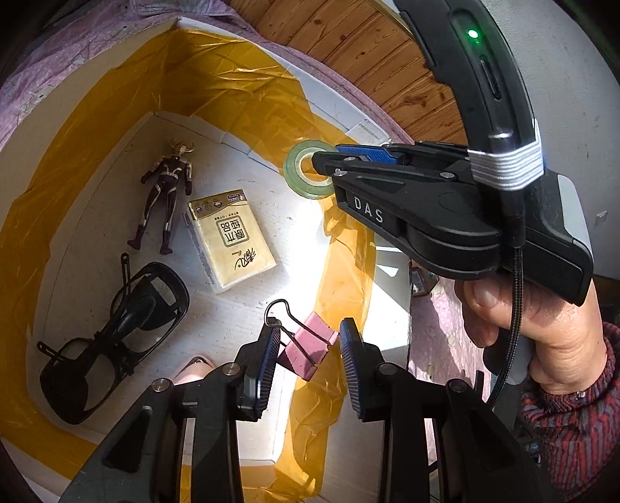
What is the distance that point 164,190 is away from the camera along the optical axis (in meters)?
0.17

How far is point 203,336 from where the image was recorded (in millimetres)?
172

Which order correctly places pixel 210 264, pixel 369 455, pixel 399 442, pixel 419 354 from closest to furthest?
pixel 399 442 → pixel 369 455 → pixel 210 264 → pixel 419 354

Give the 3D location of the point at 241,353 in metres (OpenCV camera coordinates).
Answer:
(-0.029, 0.039, 0.093)

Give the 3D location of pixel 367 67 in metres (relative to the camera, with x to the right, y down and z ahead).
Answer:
(0.133, -0.447, 0.396)

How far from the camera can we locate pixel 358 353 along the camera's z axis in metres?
0.09

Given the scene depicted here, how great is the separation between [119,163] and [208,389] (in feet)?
0.69

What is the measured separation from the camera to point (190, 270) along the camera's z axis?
0.585 feet

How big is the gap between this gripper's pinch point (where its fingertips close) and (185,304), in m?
0.09

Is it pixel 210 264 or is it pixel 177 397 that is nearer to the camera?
pixel 177 397

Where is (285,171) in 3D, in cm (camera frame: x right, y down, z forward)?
(-1.9, -7.0, 17.2)

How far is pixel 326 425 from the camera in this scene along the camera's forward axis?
139 millimetres

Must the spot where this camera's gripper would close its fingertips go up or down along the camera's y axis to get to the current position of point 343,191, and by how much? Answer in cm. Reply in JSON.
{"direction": "up", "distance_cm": 6.8}

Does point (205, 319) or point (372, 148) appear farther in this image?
point (205, 319)

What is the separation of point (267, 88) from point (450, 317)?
487mm

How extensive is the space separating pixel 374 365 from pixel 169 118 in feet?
0.90

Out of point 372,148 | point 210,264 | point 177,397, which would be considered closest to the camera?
point 177,397

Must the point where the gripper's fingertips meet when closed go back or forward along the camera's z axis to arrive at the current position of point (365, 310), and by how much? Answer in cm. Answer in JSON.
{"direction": "forward", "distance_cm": 2.1}

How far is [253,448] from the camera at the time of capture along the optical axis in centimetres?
16.2

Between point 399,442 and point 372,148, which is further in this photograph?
point 372,148

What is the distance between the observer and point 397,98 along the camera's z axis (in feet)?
1.49

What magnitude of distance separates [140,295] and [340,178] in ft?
0.47

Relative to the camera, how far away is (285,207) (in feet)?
0.84

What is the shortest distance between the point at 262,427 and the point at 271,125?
0.28 meters

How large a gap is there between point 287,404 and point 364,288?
13.2 centimetres

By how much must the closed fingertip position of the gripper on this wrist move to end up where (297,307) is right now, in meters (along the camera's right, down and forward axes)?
(-0.012, 0.009, 0.100)

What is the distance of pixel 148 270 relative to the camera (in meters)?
0.14
